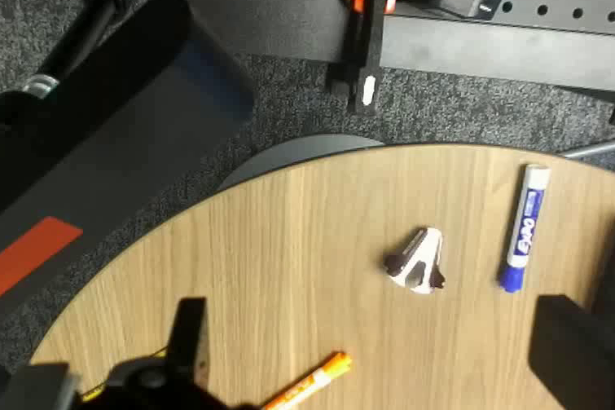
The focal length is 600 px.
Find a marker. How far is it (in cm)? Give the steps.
Pixel: (538, 174)
Edge pixels: (509, 293), (539, 166)
Size in pixels = sqrt((539 - 509)^2 + (293 - 166)^2) = 130 px
True size: about 11.9 cm
Depth = focal length * true size / size in pixels = 600 * 11.9 / 130 = 54.9 cm
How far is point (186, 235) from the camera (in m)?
0.546
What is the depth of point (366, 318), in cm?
58.3
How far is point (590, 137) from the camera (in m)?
1.250
